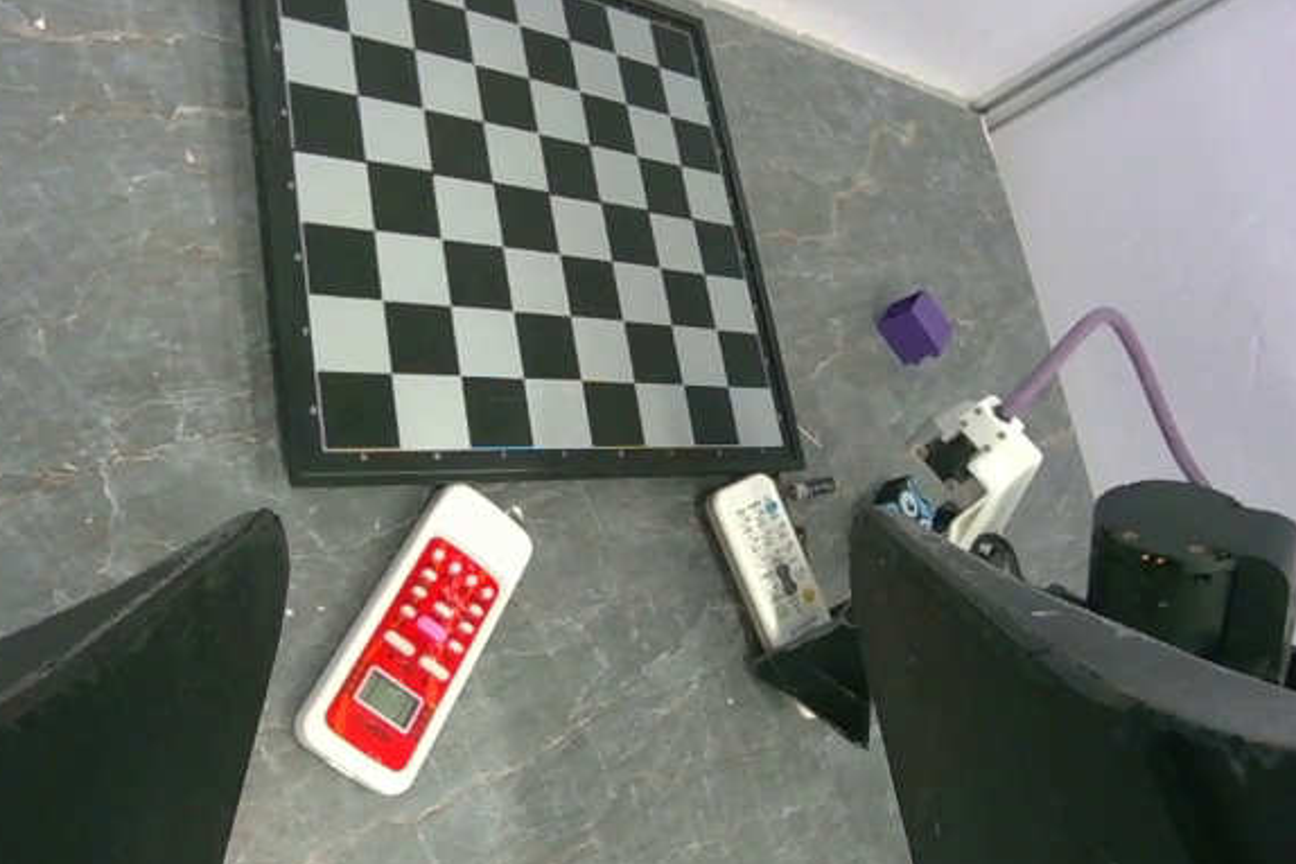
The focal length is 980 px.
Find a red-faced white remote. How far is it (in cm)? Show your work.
Location: (373, 718)
Edge pixels: (342, 769), (501, 510)
Apparent span = sqrt((501 - 342)^2 + (769 - 510)^2) = 304 px
Physical span: about 13.2 cm
Depth = focal length * physical span / apparent span = 980 * 13.2 / 304 = 42.6 cm
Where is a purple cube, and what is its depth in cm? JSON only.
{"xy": [917, 330], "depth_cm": 69.2}
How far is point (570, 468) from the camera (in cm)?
48.3
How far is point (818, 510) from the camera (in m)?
0.612
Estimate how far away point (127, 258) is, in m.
0.406
